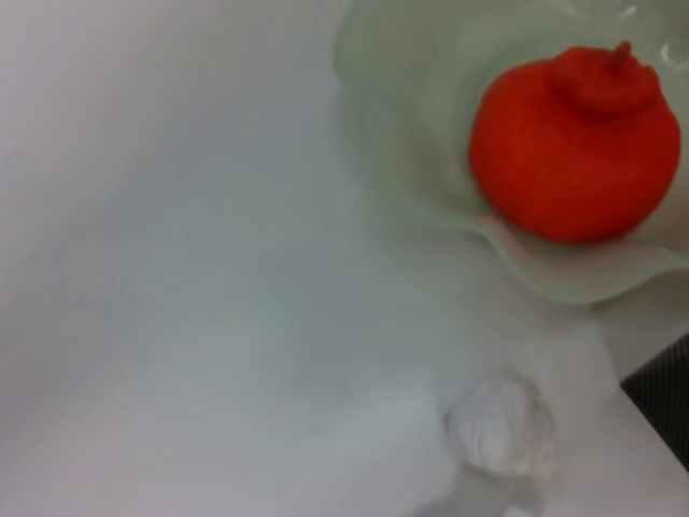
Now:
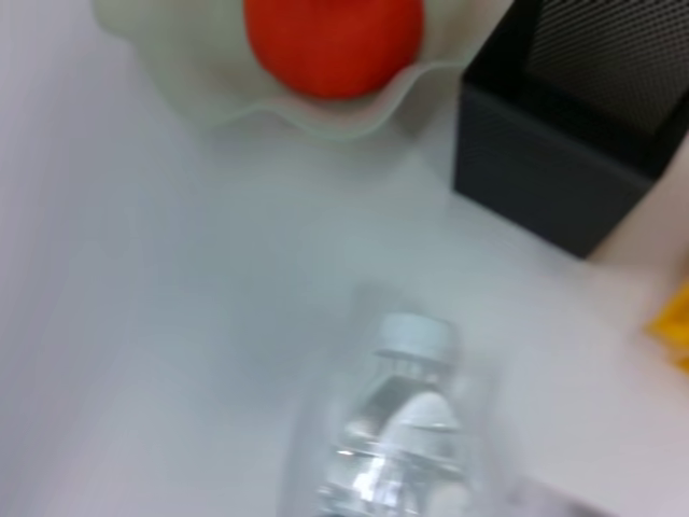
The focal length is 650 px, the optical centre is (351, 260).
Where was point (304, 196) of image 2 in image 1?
[451, 310]
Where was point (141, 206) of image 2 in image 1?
[281, 247]
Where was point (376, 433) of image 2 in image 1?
out of view
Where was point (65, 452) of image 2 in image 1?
[100, 473]
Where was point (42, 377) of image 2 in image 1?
[109, 381]
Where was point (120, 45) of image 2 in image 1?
[323, 77]
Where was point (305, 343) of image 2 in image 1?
[395, 469]
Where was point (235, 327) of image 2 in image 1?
[327, 418]
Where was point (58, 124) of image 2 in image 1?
[231, 128]
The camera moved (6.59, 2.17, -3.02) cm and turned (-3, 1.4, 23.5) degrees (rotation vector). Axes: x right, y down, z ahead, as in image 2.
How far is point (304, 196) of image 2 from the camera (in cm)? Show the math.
Same point in image 1: (451, 310)
Lens distortion: small
Corrected for the turn = (451, 310) rotated by (3, -1.4, -23.5) degrees = (440, 236)
Disparity in x = 440 − 304 = 136 px
Pixels from centre = 440 − 351 = 89 px
Depth = (focal length × move right − pixels from centre × move ahead) ÷ disparity = (650 × 6.59 − 89 × (-3.02)) ÷ 136 = (4283.5 − (-268.78)) ÷ 136 = 4552.28 ÷ 136 = 33.5 cm
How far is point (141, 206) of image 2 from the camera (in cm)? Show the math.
Same point in image 1: (281, 247)
Lens distortion: small
Corrected for the turn = (281, 247) rotated by (3, -1.4, -23.5) degrees = (259, 246)
Disparity in x = 259 − 141 = 118 px
Pixels from centre = 259 − 351 = -92 px
Depth = (focal length × move right − pixels from centre × move ahead) ÷ disparity = (650 × 6.59 − (-92) × (-3.02)) ÷ 118 = (4283.5 − 277.84) ÷ 118 = 4005.66 ÷ 118 = 33.9 cm
